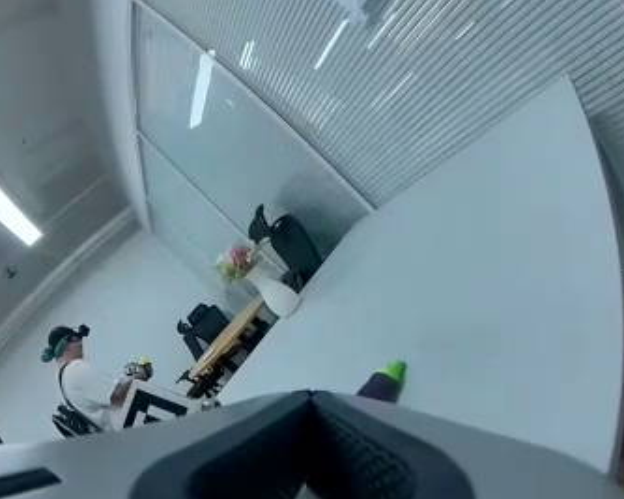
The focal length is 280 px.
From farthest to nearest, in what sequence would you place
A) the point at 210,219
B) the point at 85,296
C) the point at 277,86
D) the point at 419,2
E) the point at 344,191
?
the point at 85,296
the point at 210,219
the point at 344,191
the point at 277,86
the point at 419,2

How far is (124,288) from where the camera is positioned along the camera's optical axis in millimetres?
3708

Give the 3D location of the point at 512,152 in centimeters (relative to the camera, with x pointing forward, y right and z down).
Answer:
(47.3, 39.7, -19.5)

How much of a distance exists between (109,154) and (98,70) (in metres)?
1.336

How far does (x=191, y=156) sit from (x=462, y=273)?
197.2cm

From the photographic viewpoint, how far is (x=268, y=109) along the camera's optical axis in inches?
45.78

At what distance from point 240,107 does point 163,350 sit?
11.890 feet

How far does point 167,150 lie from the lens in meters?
2.048

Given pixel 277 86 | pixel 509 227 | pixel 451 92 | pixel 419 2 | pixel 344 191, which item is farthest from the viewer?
pixel 344 191

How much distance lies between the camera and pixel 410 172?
99.3 centimetres

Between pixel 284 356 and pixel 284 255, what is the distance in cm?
89.7

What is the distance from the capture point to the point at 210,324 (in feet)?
12.925

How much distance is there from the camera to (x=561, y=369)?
153mm

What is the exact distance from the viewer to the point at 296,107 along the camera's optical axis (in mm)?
1094

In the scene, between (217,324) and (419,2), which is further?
(217,324)

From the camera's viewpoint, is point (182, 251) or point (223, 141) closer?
point (223, 141)

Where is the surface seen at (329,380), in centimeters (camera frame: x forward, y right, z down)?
(45.5, 3.0, 22.4)

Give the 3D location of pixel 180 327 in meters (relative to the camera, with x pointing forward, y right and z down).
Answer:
(3.734, -1.878, 1.111)

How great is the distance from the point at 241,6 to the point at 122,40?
3.586ft

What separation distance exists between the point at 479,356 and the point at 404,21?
0.865 meters

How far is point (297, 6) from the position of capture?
77.7cm

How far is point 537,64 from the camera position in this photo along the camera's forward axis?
530 millimetres

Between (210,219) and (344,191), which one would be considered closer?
(344,191)
